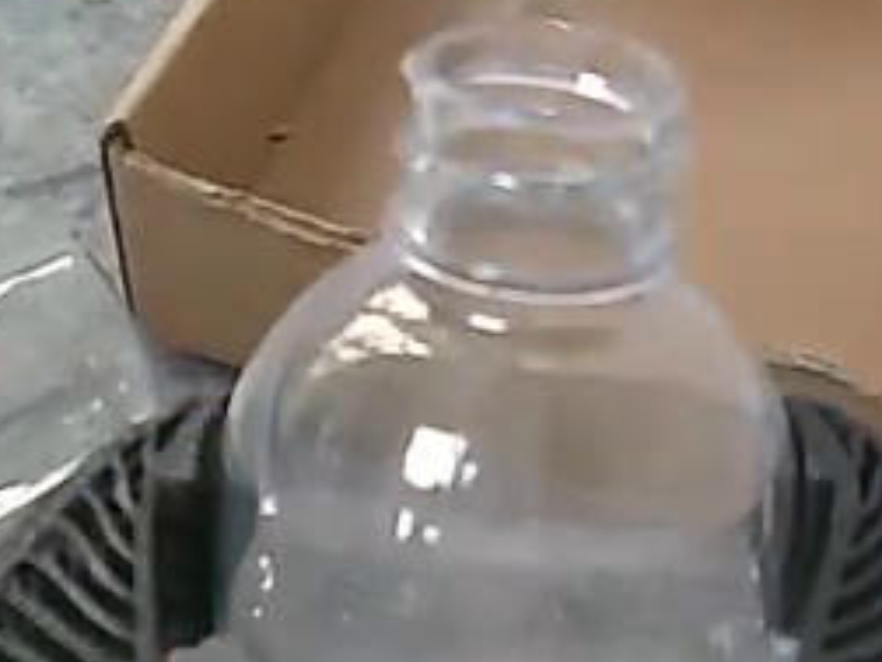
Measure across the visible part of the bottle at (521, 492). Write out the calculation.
Actual size ≈ 3.9 cm
Edge pixels: (230, 485), (776, 499)
Size in pixels = √((776 - 230)² + (499 - 485)²) = 546 px
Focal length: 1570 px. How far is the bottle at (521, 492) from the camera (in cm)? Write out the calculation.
Depth = focal length · actual size / size in pixels = 1570 · 3.9 / 546 = 11.2 cm
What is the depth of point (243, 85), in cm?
28.8
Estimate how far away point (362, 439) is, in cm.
11.0
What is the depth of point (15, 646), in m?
0.095
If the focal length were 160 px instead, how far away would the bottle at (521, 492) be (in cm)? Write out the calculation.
Depth = focal length · actual size / size in pixels = 160 · 3.9 / 546 = 1.1 cm
